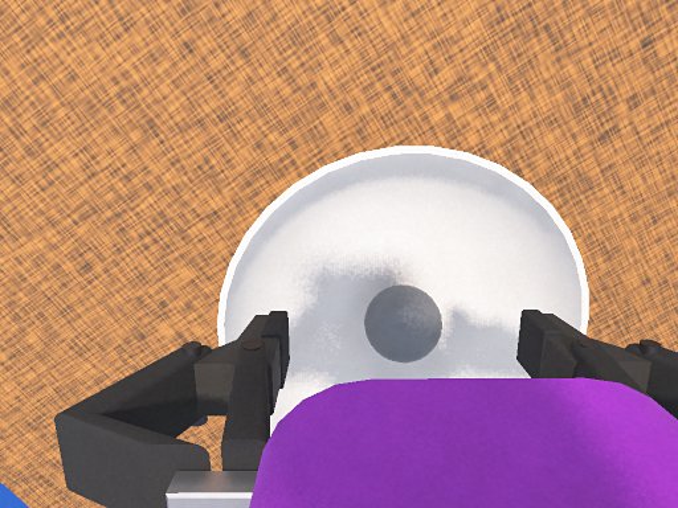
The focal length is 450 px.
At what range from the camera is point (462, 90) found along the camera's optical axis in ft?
0.79

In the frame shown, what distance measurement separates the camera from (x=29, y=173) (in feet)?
0.80

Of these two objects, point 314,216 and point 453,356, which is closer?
point 314,216

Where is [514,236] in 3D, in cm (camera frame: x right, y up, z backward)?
(9.0, 0.9, -23.2)

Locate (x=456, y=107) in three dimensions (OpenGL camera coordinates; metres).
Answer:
(0.063, 0.079, -0.243)

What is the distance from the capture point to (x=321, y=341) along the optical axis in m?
0.27

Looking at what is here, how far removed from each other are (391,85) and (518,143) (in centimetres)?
7.8

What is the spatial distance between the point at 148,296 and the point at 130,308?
0.046 ft

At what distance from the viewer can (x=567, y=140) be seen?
9.84 inches

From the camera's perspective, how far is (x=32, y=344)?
275mm

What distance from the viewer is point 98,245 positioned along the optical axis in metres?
0.26

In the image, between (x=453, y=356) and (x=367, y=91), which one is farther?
(x=453, y=356)

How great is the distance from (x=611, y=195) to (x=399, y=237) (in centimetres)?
12.5

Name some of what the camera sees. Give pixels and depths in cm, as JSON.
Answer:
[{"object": "ball", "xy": [403, 323], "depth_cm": 23.0}, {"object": "bowl", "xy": [409, 238], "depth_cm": 25.9}]

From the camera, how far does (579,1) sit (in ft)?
0.75

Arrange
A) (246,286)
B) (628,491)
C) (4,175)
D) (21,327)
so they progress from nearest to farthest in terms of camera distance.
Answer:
(628,491), (246,286), (4,175), (21,327)

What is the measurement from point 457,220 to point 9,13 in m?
0.25

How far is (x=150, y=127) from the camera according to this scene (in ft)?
0.79
